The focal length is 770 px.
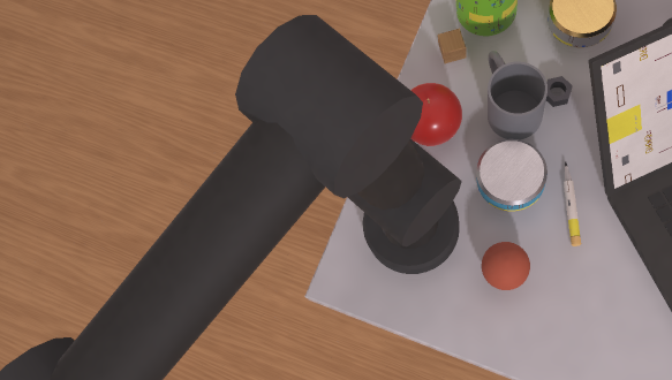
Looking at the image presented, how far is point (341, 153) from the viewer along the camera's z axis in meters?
0.490

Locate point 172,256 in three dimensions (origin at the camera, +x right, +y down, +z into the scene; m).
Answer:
(-0.112, 0.045, 0.539)

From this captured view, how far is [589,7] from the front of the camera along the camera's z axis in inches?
37.86

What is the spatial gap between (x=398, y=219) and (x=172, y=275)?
264mm

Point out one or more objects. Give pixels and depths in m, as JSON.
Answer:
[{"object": "marker", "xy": [571, 209], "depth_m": 0.913}, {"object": "can", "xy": [511, 175], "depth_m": 0.915}, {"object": "nut", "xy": [560, 84], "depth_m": 0.965}]

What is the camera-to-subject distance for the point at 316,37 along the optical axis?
51.8cm

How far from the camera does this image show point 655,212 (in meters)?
0.893

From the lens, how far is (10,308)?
6.274 feet

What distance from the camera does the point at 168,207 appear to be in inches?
75.50

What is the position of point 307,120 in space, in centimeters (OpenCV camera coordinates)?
(-1.8, -4.5, 50.1)

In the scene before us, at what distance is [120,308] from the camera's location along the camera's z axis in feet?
1.812

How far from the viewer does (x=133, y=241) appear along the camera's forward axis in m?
1.908
